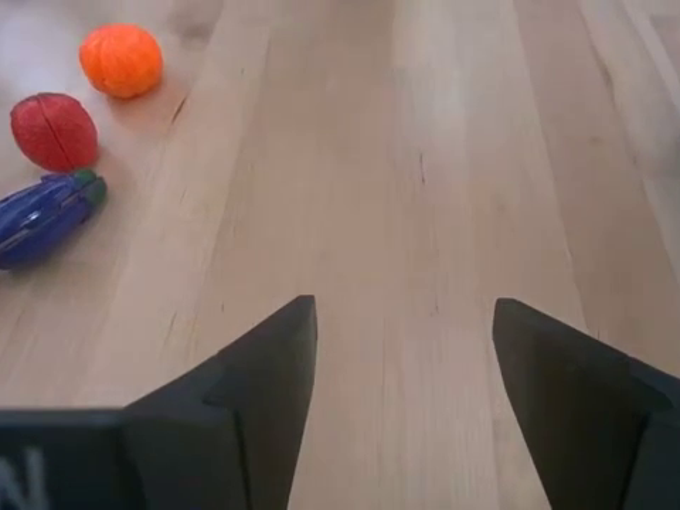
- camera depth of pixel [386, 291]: 0.231 m
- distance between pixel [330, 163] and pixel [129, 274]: 0.129 m
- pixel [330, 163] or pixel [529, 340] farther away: pixel [330, 163]
